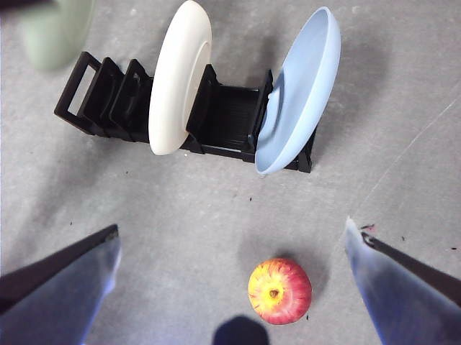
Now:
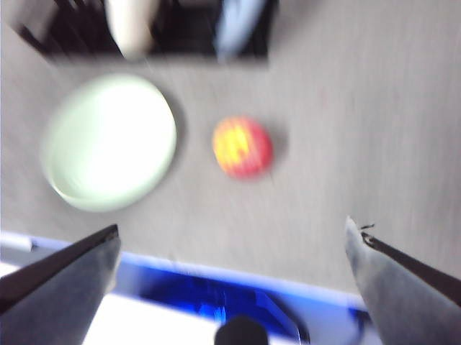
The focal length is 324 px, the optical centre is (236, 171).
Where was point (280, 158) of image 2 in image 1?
[317, 291]
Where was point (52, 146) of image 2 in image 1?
hidden
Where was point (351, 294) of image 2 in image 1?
out of view
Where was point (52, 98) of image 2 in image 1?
[90, 182]
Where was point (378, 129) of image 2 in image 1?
hidden
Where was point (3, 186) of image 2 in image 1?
hidden
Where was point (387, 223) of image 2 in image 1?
out of view
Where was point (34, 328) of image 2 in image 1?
on the gripper
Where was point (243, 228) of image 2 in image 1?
out of view
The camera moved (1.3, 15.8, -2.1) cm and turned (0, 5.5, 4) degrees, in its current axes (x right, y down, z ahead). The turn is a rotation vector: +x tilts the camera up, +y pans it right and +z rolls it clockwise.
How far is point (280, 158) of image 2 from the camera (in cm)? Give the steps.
Match in image 1: (317, 291)
Lens distortion: small
With the camera's turn undone = (317, 291) rotated by (0, -5.5, -4) degrees = (293, 284)
Parallax in y = 284 − 158 = 126 px
Pixels from centre = 284 − 171 = 113 px
Depth = (focal length × move down − pixels from centre × move ahead) / parallax = (324 × 15.8 − 113 × (-2.1)) / 126 = (5119.2 − (-237.3)) / 126 = 5356.5 / 126 = 42.5 cm
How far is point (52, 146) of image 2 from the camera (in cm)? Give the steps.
Match in image 1: hidden, so can't triangulate
Depth by eye ≈ 47.8 cm
